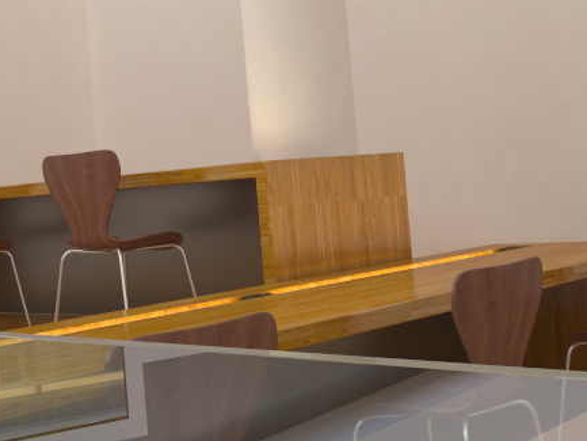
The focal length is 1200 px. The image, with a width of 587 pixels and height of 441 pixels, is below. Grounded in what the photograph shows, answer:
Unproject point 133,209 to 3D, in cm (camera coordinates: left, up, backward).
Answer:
(70, 5, -521)

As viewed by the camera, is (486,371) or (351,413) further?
(351,413)

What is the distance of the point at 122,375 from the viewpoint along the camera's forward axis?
1196mm

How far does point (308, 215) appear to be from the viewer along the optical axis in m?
3.91

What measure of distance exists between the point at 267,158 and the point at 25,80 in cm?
329

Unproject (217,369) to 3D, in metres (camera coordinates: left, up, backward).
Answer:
(0.07, -0.14, -1.10)

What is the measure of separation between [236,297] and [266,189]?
504 mm

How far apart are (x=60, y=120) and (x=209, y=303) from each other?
15.6 ft

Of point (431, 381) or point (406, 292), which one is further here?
point (406, 292)

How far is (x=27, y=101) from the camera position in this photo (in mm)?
7583

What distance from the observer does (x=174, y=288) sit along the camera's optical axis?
16.7 feet

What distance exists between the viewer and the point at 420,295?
305 centimetres

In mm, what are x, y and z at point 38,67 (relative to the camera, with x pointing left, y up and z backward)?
(1650, 992, -7660)

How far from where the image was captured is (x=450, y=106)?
20.5 ft

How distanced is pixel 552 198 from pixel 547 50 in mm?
716

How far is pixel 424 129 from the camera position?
6371 millimetres

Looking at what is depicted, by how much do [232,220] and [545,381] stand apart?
4008mm

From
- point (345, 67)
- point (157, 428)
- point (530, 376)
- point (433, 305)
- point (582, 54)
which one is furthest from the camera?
point (582, 54)

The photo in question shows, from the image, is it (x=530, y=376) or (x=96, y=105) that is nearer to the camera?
(x=530, y=376)

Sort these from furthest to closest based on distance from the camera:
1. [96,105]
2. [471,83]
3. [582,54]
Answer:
[96,105] > [471,83] > [582,54]

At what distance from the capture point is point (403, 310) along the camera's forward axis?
2922 mm

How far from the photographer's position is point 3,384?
135 cm

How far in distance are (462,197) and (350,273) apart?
2.50m
